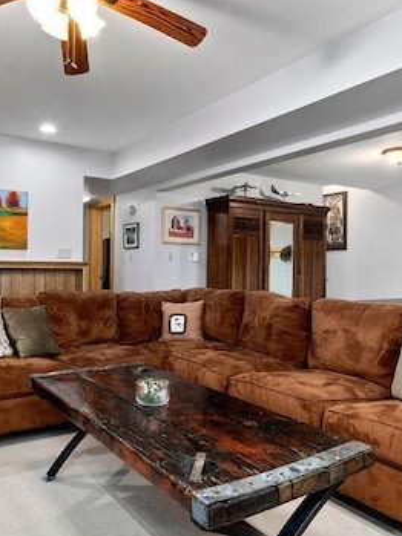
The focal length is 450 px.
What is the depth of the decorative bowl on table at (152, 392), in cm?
195.9
